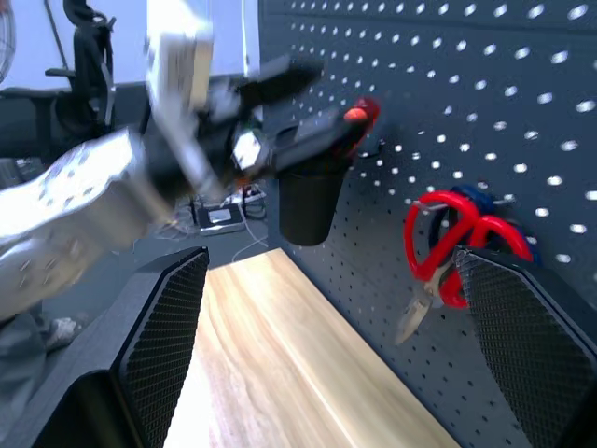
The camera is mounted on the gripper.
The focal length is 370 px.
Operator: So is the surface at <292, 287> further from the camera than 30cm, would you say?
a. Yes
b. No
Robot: a.
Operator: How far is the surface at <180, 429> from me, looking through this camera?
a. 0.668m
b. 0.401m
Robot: b.
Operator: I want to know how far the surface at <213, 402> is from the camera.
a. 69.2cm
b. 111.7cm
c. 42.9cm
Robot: c.
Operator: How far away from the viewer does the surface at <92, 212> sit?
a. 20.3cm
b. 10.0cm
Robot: a.
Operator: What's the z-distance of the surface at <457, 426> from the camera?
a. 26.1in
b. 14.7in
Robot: b.
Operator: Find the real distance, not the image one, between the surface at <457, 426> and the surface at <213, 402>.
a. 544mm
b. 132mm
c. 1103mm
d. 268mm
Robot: d.
